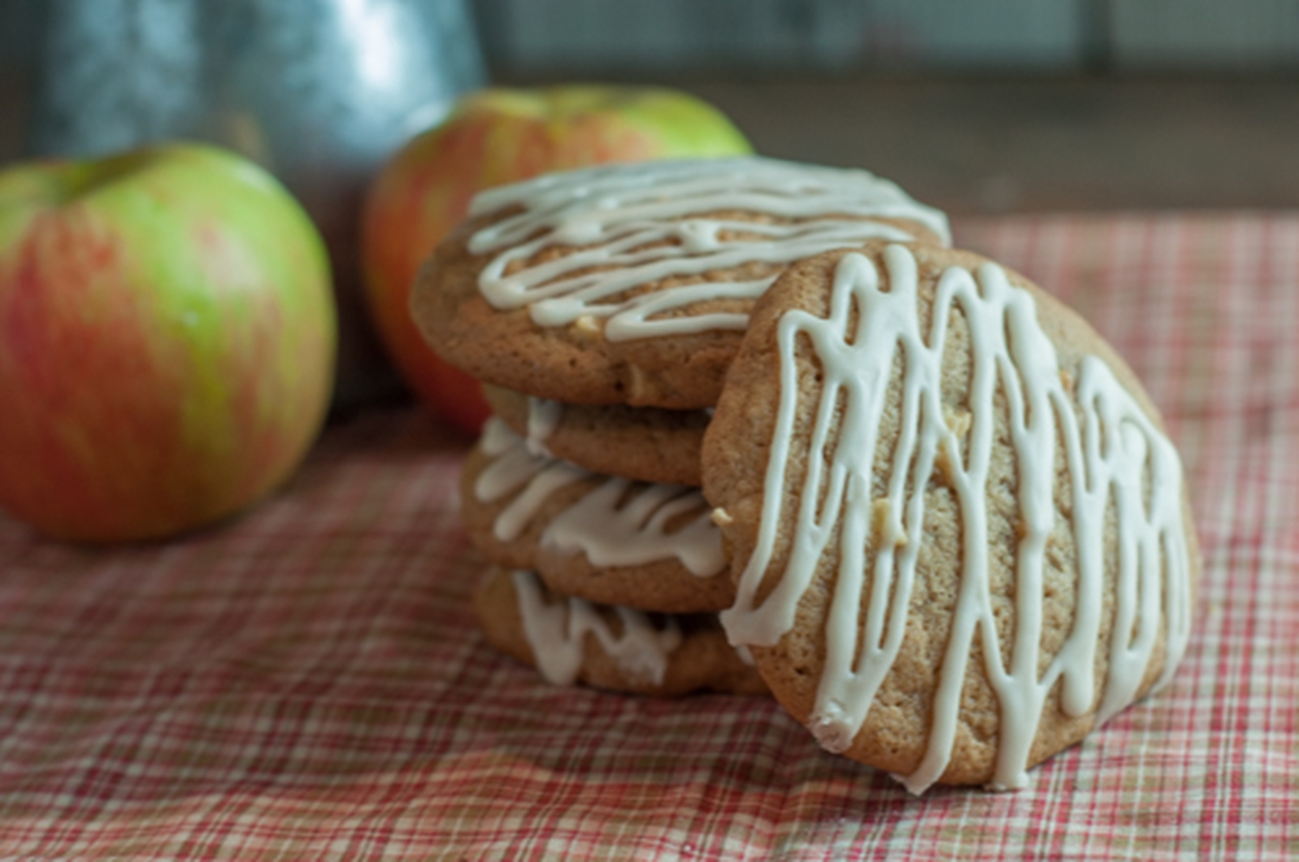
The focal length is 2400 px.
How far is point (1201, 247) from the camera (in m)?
0.50
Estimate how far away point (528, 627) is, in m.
0.37
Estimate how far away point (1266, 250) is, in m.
0.50
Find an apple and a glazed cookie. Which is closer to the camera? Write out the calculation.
Apple: pixel (502, 159), depth ≈ 44.1 cm
Glazed cookie: pixel (944, 517), depth ≈ 31.9 cm
Depths: 31.9 < 44.1
Closer: glazed cookie
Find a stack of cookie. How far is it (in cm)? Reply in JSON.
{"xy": [811, 463], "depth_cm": 31.3}
